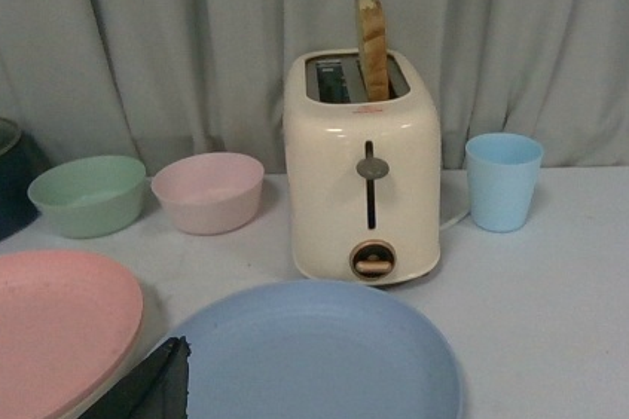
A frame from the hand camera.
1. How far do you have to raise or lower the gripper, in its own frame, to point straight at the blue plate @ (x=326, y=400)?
26.4 centimetres down.
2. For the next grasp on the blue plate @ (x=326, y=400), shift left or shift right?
Left.
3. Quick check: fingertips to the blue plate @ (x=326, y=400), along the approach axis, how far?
About 22.4 centimetres.
